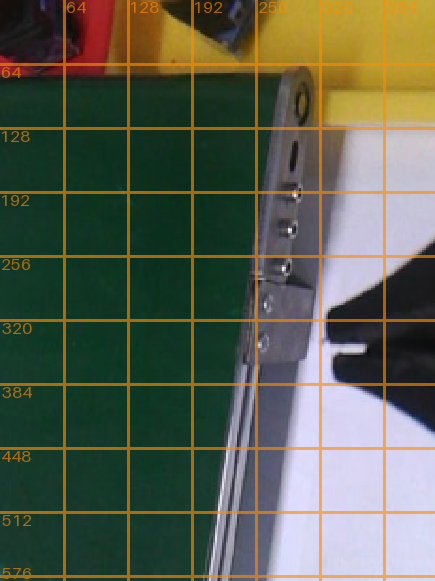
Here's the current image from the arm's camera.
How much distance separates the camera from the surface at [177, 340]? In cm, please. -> 28 cm
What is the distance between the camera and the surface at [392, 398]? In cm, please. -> 9 cm
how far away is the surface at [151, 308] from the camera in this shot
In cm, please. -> 29 cm
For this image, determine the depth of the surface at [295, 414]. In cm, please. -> 34 cm
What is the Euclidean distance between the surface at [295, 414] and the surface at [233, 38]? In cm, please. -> 18 cm
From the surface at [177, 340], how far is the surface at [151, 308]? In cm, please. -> 2 cm
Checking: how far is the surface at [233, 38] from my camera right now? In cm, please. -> 34 cm
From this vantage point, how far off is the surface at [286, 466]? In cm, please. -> 34 cm
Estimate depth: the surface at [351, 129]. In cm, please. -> 33 cm
